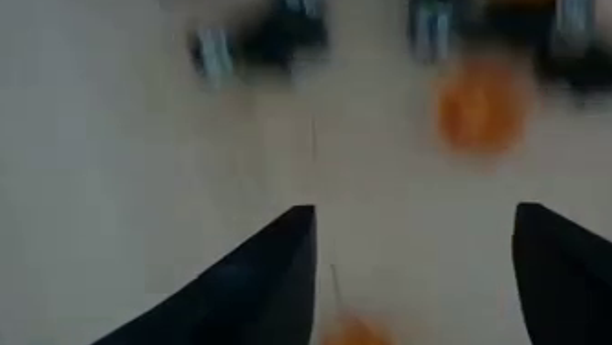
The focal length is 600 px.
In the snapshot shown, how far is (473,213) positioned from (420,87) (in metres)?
0.038

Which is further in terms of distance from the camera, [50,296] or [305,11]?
[50,296]

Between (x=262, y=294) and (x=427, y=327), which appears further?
(x=427, y=327)

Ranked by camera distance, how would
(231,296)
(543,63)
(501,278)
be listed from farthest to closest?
(501,278) > (543,63) > (231,296)

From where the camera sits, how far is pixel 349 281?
0.170 metres

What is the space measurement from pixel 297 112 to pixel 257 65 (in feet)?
0.054

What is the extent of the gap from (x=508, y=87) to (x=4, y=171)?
0.455ft

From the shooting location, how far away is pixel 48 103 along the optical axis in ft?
0.542

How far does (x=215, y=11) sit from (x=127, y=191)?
2.16 inches

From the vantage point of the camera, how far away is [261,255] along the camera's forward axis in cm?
8.4

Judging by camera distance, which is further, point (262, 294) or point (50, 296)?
point (50, 296)

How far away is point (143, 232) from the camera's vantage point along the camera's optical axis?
17.2 centimetres

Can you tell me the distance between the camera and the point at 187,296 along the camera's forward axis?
0.073 metres

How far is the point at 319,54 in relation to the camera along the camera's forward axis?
0.156 metres

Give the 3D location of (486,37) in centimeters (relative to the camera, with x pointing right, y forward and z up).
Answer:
(4.5, 14.4, 3.4)

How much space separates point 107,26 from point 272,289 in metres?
0.110

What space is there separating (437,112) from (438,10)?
2.7 centimetres

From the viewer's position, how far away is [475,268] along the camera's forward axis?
6.53 inches

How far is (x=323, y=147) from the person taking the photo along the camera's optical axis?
0.530 feet

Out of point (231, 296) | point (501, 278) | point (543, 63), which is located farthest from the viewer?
point (501, 278)

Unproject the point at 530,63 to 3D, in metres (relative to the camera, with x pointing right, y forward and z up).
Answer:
(0.059, 0.149, 0.028)

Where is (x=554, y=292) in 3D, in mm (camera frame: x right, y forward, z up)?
(37, 86, -18)

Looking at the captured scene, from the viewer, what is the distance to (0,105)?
167 millimetres
